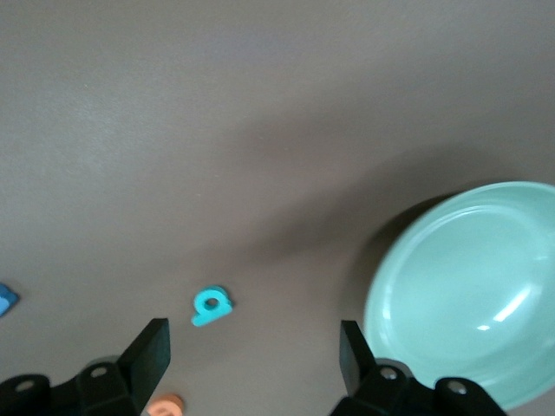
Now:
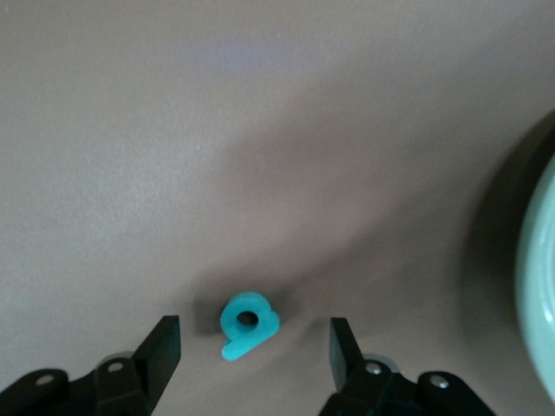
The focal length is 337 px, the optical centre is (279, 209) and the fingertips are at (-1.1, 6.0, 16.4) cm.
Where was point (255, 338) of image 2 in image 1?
[216, 314]
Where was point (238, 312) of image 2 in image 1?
[206, 298]
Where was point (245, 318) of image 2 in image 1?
[211, 301]
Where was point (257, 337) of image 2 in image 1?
[217, 314]
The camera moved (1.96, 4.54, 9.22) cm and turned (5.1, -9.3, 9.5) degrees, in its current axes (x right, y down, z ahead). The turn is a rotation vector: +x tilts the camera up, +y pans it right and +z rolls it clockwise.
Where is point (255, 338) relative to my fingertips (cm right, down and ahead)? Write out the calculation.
Match in image 1: (216, 314)
Lens distortion: small
With the camera's turn undone = (216, 314) rotated by (-5.1, 9.3, -9.5) degrees = (291, 351)
Shift in x = 291 − 255 = 36 px
Pixels from centre = 291 − 279 = 12 px
Depth = (focal length × move right − pixels from centre × move ahead) / shift = (337 × 1.96 − 12 × 9.22) / 36 = (660.52 − 110.64) / 36 = 549.88 / 36 = 15.3 cm
Right of the camera = (x − centre x) × depth / focal length = (255 − 279) × 15.3 / 337 = -1.1 cm
Down from the camera = (y − centre y) × depth / focal length = (338 − 209) × 15.3 / 337 = 5.9 cm
From the fingertips = (right, down, depth) − fingertips = (-1.1, 5.9, 15.3) − (-1.1, 6.0, 16.4) = (0.0, -0.1, -1.1) cm
Is that point where the fingertips would close? yes
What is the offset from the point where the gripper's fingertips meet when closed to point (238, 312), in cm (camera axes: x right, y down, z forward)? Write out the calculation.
Match in image 1: (206, 298)
Lens distortion: small
With the camera's turn undone = (206, 298) rotated by (-5.1, 9.3, -9.5) degrees = (279, 335)
Shift in x = 279 − 238 = 41 px
Pixels from centre = 279 − 279 = 0 px
Depth = (focal length × move right − pixels from centre × move ahead) / shift = (337 × 1.96 − 0 × 9.22) / 41 = (660.52 − 0) / 41 = 660.52 / 41 = 16.1 cm
Right of the camera = (x − centre x) × depth / focal length = (238 − 279) × 16.1 / 337 = -2.0 cm
Down from the camera = (y − centre y) × depth / focal length = (312 − 209) × 16.1 / 337 = 4.9 cm
From the fingertips = (right, down, depth) − fingertips = (-2.0, 4.9, 16.1) − (-1.1, 6.0, 16.4) = (-0.9, -1.1, -0.3) cm
Is that point where the fingertips would close? maybe
